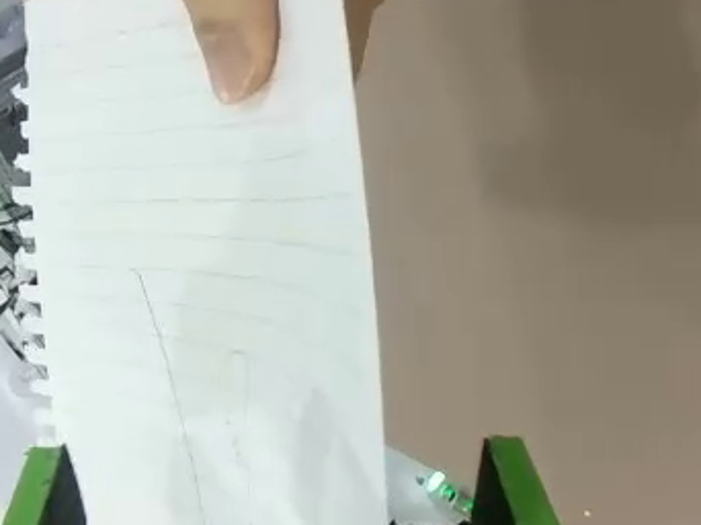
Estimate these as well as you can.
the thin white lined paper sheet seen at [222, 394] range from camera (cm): 16.3
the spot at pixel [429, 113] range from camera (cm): 33.6
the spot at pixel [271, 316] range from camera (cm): 15.1
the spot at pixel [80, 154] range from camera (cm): 17.3
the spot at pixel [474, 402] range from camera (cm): 47.0
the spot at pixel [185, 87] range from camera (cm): 15.9
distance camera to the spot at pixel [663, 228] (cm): 27.6
